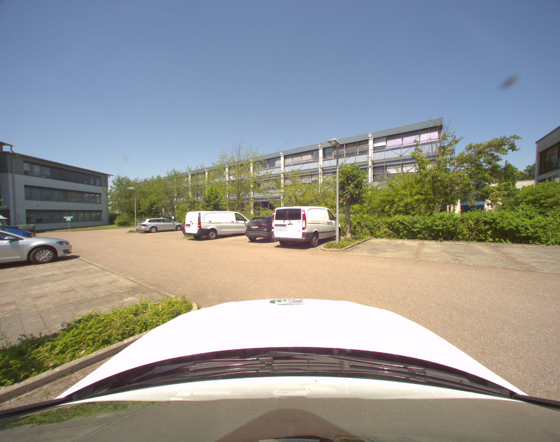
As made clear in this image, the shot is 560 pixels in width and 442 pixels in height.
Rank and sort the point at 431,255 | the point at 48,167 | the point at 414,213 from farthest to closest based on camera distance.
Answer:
the point at 48,167
the point at 414,213
the point at 431,255

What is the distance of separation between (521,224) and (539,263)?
418cm

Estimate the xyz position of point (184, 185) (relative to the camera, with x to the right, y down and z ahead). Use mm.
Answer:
(-16929, -5808, 35668)

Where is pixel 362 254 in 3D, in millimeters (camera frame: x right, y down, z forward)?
(2899, 1258, 7750)

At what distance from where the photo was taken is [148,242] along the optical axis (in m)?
13.4

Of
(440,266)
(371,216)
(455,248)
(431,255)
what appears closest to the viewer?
(440,266)

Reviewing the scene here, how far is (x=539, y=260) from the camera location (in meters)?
6.16

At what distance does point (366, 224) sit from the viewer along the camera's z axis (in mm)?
12930

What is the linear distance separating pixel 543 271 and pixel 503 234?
5895mm

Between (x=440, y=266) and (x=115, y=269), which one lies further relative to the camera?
(x=115, y=269)

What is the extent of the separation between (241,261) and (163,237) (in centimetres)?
1184

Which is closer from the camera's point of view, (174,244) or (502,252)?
(502,252)

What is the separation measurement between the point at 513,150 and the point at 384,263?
446 inches

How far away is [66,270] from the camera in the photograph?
661cm

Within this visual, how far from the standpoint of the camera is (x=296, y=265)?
6.34 metres

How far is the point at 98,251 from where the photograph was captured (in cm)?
1033

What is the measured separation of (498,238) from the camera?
945 centimetres

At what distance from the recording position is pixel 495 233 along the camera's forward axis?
9406 mm

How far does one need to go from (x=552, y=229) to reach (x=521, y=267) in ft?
18.3

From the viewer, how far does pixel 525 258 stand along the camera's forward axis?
6.44 m

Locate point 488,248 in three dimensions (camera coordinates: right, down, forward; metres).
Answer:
(8.00, 1.12, 8.21)

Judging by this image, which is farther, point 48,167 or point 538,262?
point 48,167

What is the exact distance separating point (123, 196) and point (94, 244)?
25950 millimetres
